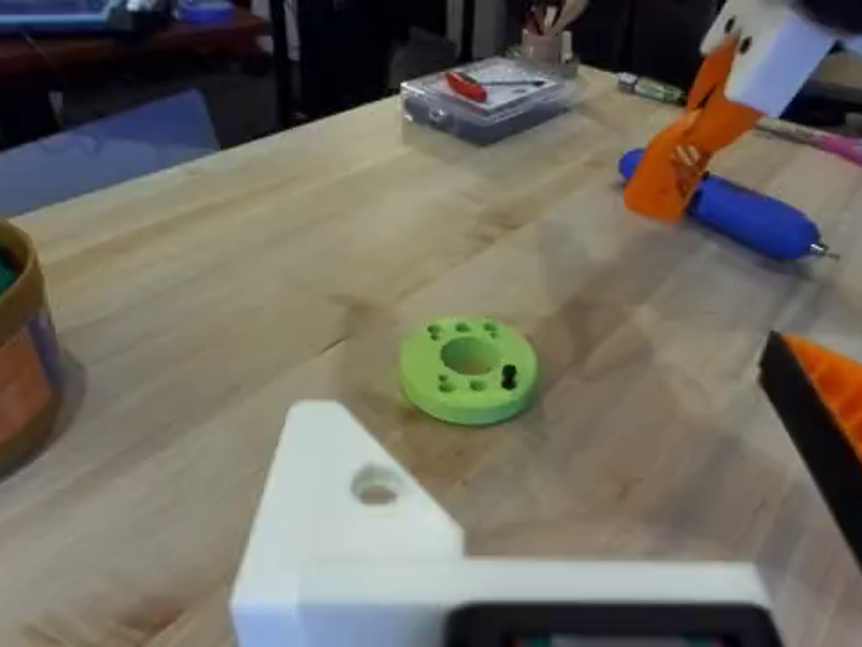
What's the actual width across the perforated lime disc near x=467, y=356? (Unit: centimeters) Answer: Something like 8.6 cm.
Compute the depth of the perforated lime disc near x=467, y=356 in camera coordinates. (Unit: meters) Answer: Maybe 0.440 m.
